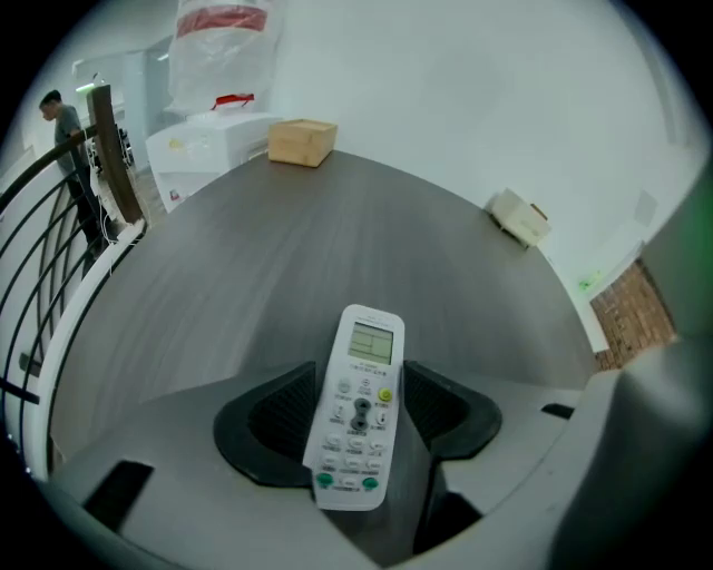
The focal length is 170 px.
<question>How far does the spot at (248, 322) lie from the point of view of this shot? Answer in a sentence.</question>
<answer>The range from the camera to the spot at (248, 322) is 11.3 cm.</answer>
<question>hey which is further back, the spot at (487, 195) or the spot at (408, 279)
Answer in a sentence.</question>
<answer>Between the spot at (408, 279) and the spot at (487, 195), the one that lies farther from the camera is the spot at (487, 195).</answer>
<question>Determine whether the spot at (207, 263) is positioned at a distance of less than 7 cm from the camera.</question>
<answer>nope</answer>
